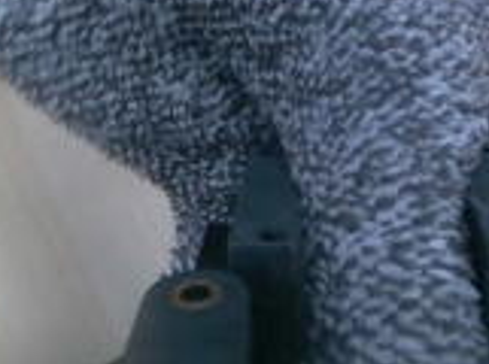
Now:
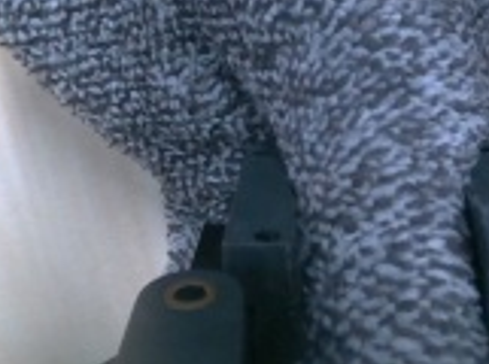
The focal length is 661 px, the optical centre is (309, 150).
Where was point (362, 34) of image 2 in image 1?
moved
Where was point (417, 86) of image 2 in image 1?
moved
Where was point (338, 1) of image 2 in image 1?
moved
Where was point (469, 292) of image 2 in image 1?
moved
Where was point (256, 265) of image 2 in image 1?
on the gripper
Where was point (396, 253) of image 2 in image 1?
moved
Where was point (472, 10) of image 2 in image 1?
moved
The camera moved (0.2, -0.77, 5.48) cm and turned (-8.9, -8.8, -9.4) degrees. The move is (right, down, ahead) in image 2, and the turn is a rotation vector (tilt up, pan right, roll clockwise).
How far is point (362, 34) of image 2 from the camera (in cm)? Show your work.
Match in image 1: it moved, so can't triangulate
Depth: about 8.6 cm
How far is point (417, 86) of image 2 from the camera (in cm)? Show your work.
Match in image 1: it moved, so can't triangulate
Depth: about 8.5 cm
